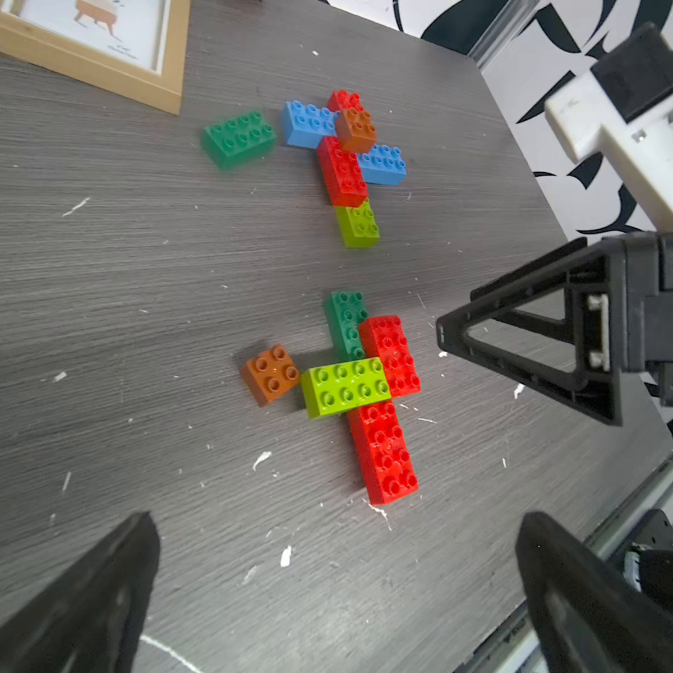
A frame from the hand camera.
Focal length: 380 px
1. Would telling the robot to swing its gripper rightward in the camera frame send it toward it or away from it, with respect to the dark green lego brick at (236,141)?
away from it
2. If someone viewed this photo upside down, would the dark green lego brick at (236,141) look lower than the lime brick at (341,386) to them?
yes
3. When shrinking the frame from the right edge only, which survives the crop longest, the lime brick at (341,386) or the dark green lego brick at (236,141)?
the dark green lego brick
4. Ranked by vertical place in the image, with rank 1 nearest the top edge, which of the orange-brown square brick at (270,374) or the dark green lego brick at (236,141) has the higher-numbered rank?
the orange-brown square brick
